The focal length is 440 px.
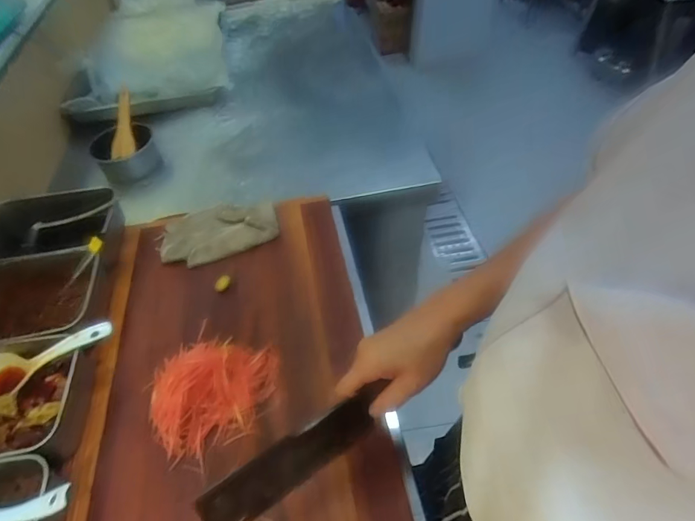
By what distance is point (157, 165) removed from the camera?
2.808 feet

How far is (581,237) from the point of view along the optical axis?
24.6 cm

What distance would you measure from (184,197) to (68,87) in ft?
1.123

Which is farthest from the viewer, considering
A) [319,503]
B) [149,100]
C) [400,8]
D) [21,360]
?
[400,8]

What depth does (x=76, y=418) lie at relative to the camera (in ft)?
1.643

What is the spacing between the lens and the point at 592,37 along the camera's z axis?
109.7cm

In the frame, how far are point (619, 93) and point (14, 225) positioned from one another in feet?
4.421

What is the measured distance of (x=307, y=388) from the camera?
0.560 m

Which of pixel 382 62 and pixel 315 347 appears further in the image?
pixel 382 62

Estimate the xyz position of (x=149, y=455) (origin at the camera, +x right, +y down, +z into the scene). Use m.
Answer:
(-0.244, 0.240, 0.514)

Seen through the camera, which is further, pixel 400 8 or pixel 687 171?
pixel 400 8

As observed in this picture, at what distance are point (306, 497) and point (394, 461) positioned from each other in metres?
0.105

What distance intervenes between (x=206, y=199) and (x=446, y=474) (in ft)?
2.435

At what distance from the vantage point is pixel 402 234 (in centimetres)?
87.5

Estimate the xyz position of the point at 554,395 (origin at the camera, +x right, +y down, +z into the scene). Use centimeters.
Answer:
(9.3, 6.2, 20.7)

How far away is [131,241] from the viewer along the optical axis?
0.660m

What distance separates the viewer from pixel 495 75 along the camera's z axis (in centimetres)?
113.9

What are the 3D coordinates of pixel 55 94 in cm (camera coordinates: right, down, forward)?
(-59.0, -33.5, 83.4)

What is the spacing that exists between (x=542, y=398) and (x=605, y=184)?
0.422 feet

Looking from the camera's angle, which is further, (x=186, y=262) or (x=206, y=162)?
(x=206, y=162)

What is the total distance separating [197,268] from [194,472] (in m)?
0.300

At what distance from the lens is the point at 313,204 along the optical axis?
2.353 ft

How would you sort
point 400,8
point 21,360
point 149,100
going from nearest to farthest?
point 21,360 → point 149,100 → point 400,8
